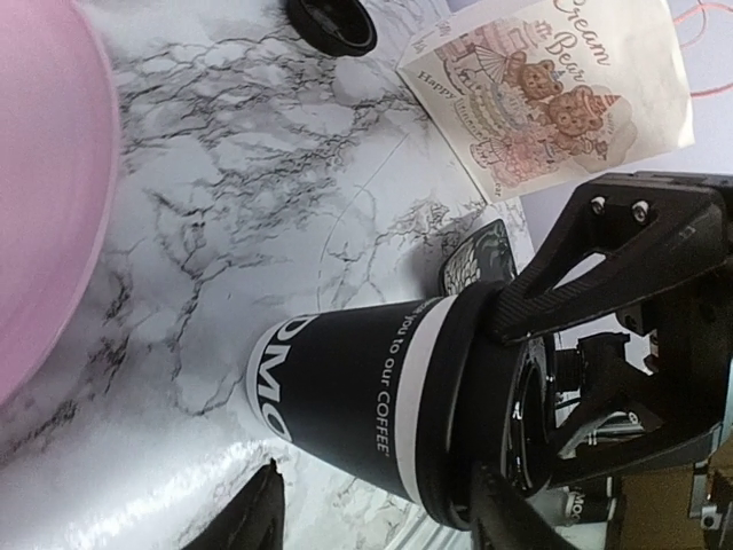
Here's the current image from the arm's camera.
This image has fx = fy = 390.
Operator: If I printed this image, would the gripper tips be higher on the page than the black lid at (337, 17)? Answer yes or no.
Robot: No
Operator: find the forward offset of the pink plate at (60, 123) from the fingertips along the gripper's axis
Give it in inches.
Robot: 2.6 inches
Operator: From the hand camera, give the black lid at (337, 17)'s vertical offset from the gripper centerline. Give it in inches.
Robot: 6.9 inches up
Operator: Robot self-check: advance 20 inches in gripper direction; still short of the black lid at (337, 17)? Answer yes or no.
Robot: No
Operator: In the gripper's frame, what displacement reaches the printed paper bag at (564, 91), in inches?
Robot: 7.4 inches right, 5.0 inches up, 12.2 inches forward
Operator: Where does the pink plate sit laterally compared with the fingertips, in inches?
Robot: 5.0 inches left
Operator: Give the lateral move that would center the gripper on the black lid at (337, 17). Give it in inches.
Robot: 1.3 inches left
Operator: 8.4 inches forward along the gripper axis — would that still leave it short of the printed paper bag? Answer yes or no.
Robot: Yes
